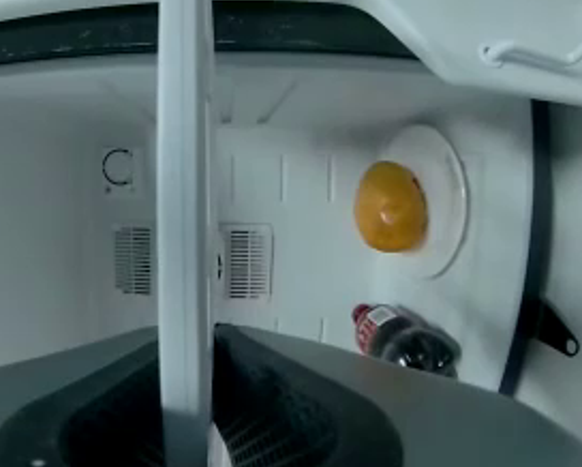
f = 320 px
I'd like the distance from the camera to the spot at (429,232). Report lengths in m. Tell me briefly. The camera sees the spot at (429,232) at a depth of 0.336 m.
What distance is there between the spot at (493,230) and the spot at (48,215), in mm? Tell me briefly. Taking depth into account, the spot at (493,230) and the spot at (48,215) are 390 mm apart.
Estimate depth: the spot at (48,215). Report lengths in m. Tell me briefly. The range from the camera to the spot at (48,215) is 0.238 m.
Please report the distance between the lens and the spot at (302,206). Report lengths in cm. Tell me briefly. The camera is separated from the spot at (302,206) by 38.6 cm.
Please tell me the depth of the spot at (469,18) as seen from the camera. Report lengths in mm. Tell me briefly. Seen from the camera, the spot at (469,18) lies at a depth of 124 mm.
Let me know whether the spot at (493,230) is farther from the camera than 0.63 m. no
